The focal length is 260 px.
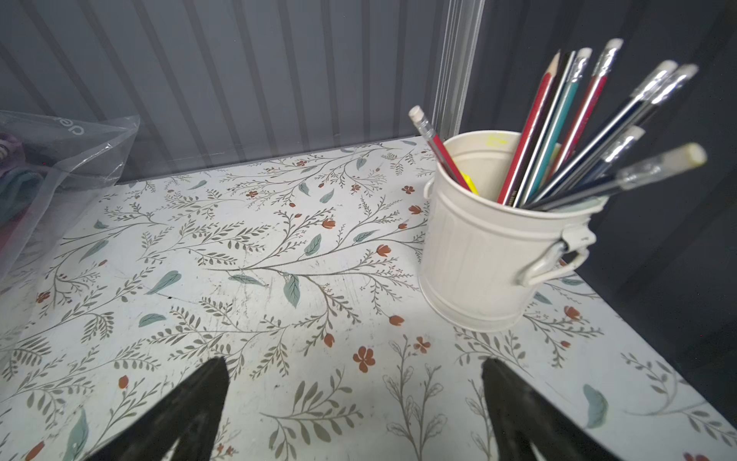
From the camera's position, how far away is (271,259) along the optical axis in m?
0.27

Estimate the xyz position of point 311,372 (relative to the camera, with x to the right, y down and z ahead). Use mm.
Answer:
(-35, 100, 189)

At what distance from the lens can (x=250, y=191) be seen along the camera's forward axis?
35.7cm

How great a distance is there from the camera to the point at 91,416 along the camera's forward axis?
17.3 centimetres

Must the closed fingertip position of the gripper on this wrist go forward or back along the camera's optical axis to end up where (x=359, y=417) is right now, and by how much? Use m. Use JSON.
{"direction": "forward", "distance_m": 0.073}

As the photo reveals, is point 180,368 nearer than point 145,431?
No

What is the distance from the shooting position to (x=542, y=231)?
14.1 cm

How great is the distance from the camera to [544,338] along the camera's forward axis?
201 mm

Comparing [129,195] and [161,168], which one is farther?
[161,168]

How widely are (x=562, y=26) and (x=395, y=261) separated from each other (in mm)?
291

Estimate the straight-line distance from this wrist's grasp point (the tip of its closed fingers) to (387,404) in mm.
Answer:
100

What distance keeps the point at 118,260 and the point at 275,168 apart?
21.4 centimetres

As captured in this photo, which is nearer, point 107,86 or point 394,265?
point 394,265

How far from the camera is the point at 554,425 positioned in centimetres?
6.3

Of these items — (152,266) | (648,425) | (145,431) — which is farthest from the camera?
(152,266)

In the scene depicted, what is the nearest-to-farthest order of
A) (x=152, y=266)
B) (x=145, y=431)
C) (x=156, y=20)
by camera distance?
(x=145, y=431), (x=152, y=266), (x=156, y=20)

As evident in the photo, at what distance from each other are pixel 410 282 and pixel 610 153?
0.16 m

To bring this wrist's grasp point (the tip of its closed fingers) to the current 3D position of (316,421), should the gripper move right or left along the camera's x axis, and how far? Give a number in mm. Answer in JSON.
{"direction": "left", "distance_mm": 28}

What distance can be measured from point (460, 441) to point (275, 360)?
0.13 metres

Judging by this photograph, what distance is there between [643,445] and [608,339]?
0.07 meters

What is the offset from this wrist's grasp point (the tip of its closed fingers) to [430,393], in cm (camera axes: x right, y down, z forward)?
(4.9, 5.6, 8.2)

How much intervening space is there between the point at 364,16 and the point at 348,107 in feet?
0.38

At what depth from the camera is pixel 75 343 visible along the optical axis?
0.21 m

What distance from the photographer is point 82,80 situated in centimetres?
33.8

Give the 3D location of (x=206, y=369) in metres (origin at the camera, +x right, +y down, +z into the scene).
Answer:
(-0.050, 0.044, 0.085)

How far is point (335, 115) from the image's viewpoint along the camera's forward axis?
0.43 m

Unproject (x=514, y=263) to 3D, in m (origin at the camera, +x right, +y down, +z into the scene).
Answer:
(0.096, 0.021, 0.158)
